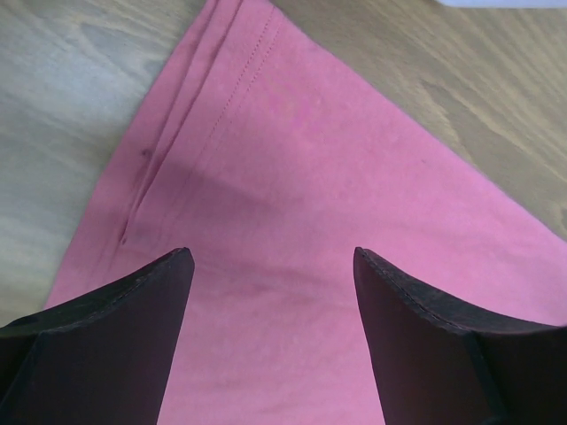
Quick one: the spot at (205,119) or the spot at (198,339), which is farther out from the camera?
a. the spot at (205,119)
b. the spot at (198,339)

b

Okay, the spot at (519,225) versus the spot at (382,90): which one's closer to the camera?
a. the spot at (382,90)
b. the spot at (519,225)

a

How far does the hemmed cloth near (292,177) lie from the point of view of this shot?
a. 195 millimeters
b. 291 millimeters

a

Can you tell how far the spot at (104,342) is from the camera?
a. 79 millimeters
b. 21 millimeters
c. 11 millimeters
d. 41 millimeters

a

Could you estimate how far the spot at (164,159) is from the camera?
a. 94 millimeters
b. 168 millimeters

b

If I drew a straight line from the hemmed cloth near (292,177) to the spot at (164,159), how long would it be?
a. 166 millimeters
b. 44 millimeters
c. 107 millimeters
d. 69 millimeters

d

